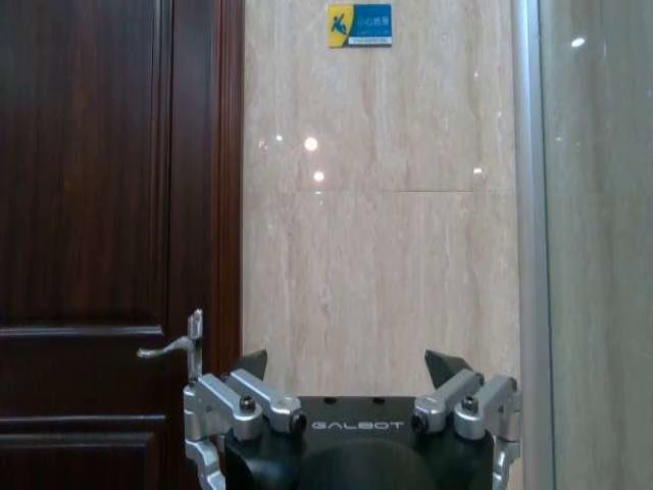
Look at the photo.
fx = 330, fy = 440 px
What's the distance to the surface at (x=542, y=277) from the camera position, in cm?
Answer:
The depth is 56.7 centimetres.
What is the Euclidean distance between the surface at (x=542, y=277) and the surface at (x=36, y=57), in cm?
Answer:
Approximately 107.5 centimetres.
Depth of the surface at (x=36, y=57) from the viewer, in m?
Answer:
Approximately 0.721 metres.
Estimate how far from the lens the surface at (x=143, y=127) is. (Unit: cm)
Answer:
The camera is 71.1 centimetres from the surface at (x=143, y=127).
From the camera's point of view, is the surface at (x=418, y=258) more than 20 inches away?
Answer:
yes
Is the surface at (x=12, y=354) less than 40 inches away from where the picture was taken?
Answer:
yes
